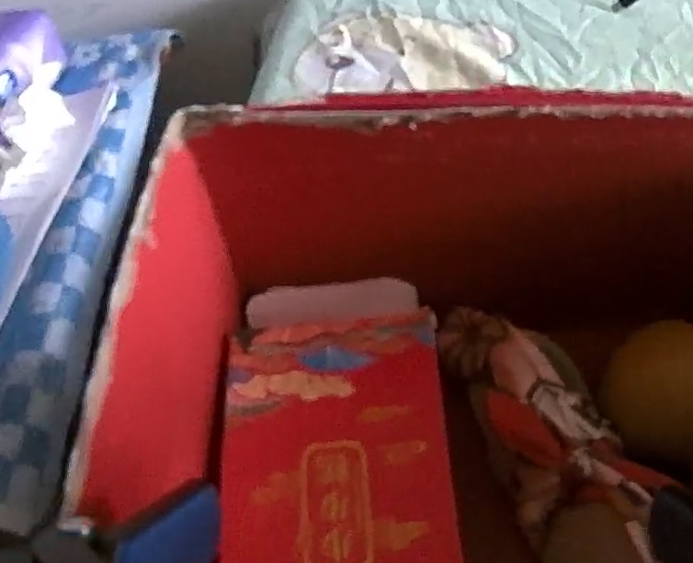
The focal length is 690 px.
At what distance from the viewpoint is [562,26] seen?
0.470 metres

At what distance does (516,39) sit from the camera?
0.462 metres

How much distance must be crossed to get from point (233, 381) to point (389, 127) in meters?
0.110

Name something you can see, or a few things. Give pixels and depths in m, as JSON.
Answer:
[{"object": "red cardboard box", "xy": [164, 302], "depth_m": 0.205}, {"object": "patterned cloth doll", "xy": [550, 431], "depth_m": 0.222}, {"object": "red packet", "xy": [338, 495], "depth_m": 0.223}, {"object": "yellow gourd", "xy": [674, 394], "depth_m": 0.226}]

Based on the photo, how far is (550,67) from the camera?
0.438 meters

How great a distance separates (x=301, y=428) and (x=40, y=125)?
0.322m

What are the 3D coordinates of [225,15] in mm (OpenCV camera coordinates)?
(-120, -253, 613)

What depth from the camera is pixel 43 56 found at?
48.5cm

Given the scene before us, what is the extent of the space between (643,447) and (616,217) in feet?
0.286

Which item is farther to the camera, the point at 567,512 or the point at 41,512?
the point at 41,512

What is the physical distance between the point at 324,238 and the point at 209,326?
55 mm

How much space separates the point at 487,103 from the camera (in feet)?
0.693

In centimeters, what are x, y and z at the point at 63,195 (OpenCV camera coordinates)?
(-18.7, -5.8, 42.2)

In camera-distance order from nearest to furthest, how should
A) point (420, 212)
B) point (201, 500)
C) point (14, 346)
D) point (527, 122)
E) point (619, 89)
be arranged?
point (201, 500), point (527, 122), point (420, 212), point (14, 346), point (619, 89)

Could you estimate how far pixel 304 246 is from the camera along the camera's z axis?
268 millimetres

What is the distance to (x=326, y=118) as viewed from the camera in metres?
0.216

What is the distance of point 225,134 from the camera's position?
0.729 feet

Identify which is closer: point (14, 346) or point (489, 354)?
point (489, 354)
